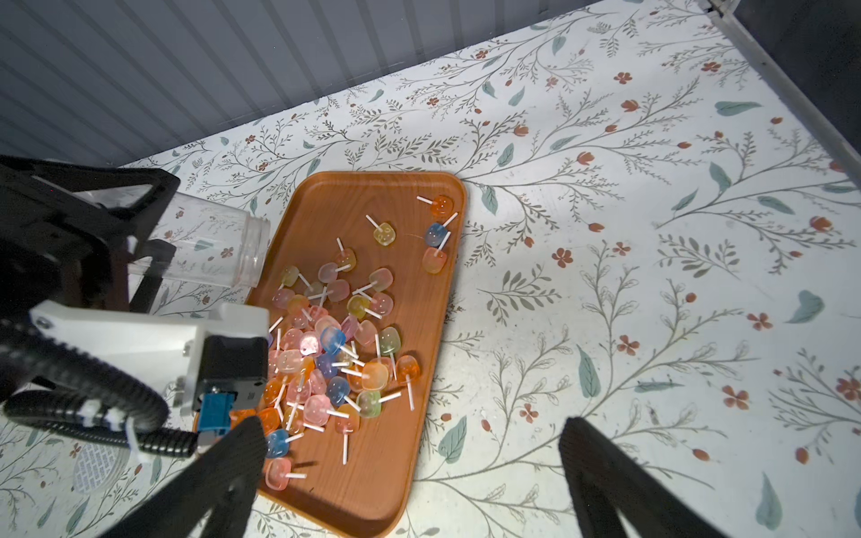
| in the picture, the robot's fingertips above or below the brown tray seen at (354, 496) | Above. |
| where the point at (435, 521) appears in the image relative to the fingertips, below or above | Below. |
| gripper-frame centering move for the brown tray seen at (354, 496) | 50 millimetres to the left, then 167 millimetres down. |
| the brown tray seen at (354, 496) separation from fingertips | 188 millimetres. |
